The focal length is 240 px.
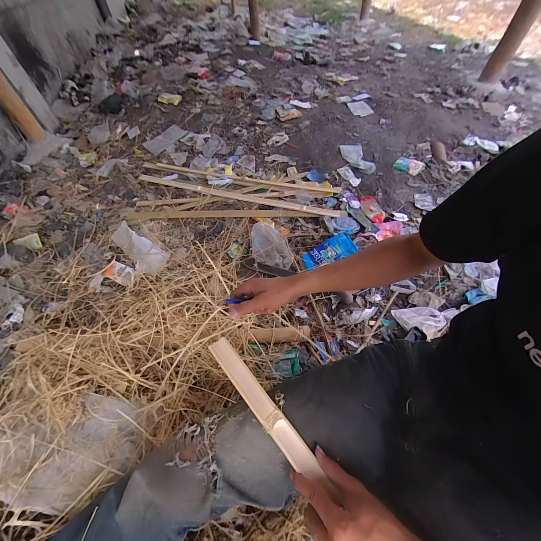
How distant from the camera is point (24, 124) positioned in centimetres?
119.3

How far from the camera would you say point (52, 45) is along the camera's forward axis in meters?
1.530

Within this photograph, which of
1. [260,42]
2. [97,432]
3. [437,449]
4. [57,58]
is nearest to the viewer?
[437,449]

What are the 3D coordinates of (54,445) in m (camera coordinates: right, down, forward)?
(-0.422, 0.341, 0.470)

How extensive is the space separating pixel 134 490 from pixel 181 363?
262 millimetres

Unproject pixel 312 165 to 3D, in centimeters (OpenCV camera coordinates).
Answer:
(20.1, -50.0, 114.5)

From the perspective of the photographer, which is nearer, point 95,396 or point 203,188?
point 95,396

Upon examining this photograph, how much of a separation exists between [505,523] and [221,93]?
1.915 m

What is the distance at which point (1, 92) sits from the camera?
3.659 feet

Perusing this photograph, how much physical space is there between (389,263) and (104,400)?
2.191ft

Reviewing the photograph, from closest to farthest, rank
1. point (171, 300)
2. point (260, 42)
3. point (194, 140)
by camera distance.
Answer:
point (171, 300) → point (194, 140) → point (260, 42)

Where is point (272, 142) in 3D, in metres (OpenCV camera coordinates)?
(0.012, -0.658, 1.238)

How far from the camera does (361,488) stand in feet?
0.998

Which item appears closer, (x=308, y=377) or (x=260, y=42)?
(x=308, y=377)

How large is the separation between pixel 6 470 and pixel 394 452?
697 millimetres

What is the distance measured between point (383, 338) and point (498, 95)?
71.63 inches

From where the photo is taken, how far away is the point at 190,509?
13.11 inches

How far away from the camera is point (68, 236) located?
3.150 ft

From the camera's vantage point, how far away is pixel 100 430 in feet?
1.679

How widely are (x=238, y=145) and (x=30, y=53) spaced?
1.309 meters

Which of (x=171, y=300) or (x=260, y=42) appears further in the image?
(x=260, y=42)

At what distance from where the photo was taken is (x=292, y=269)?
0.866 metres

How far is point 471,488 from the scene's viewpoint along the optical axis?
0.273 metres
